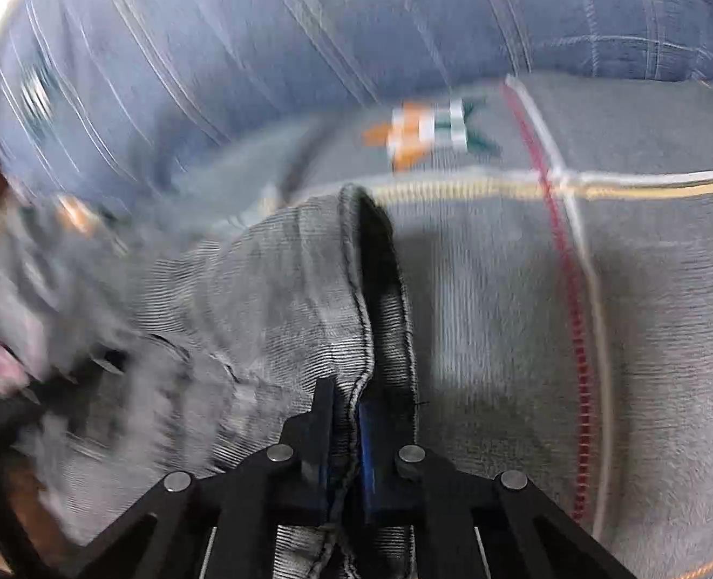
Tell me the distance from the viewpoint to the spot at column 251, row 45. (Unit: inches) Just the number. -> 9.5
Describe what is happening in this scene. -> A dark two-fingered gripper reaches in from the bottom of the view, with its fingers at a fold of dark grey cloth. The cloth is lying on a lighter grey fabric with coloured stripes, and a blue fabric with pale lines stretches across the top. The left side of the view is blurry.
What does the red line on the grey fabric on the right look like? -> It is a narrow, slightly curved stripe that looks dashed toward its lower end.
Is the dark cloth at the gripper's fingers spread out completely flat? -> No, it is folded and bunched up.
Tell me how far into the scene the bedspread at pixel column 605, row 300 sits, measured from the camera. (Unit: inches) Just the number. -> 4.8
